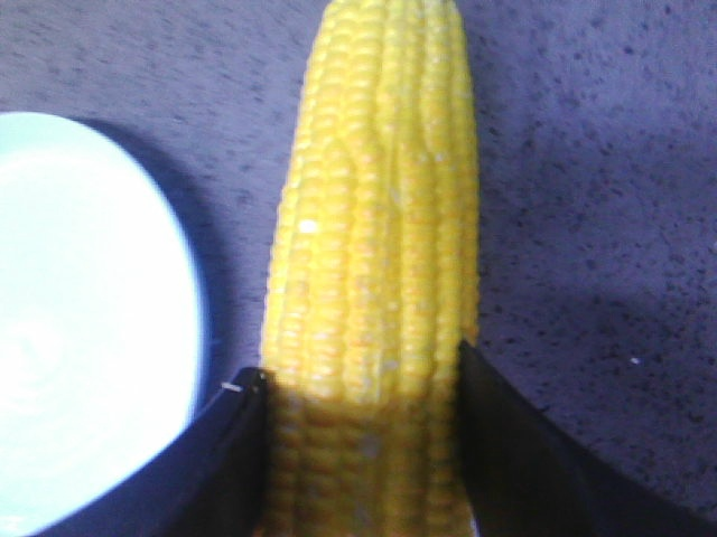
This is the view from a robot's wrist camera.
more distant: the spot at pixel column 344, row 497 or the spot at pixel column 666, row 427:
spot at pixel column 666, row 427
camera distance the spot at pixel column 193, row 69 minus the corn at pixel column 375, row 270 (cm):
12
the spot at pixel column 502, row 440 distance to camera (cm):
9
